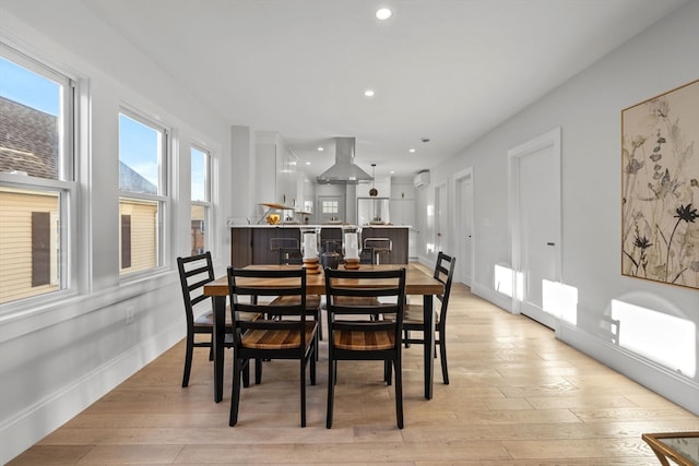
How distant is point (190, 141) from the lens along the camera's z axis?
3762 mm

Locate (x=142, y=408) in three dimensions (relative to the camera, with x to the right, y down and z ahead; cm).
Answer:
(-128, 109, 219)

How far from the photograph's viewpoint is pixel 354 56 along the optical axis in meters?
2.90

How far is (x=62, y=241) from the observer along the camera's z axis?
86.0 inches

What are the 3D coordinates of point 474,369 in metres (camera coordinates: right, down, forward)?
(0.98, 1.07, 2.78)

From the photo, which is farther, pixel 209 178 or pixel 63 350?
pixel 209 178

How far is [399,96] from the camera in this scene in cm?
381

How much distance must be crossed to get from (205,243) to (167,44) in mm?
2269

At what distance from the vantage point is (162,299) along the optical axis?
10.4 feet

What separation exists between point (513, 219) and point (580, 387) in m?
2.38

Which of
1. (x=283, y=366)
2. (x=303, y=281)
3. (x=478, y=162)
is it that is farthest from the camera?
(x=478, y=162)

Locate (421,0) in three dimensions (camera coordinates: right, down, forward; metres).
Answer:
(0.44, -1.43, 2.17)

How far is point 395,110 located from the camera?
4.29 meters

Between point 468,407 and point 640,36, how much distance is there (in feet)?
9.42

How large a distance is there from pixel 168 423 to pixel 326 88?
3124 mm

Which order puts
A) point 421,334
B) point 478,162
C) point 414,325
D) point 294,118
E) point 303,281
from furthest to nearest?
1. point 478,162
2. point 294,118
3. point 421,334
4. point 414,325
5. point 303,281

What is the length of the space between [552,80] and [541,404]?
2873mm

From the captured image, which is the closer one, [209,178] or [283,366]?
[283,366]

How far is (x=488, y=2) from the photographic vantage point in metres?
2.19

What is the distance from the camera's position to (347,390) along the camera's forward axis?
2424 mm

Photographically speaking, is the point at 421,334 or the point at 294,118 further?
the point at 294,118

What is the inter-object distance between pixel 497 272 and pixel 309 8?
4096 mm

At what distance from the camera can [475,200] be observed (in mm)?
5828
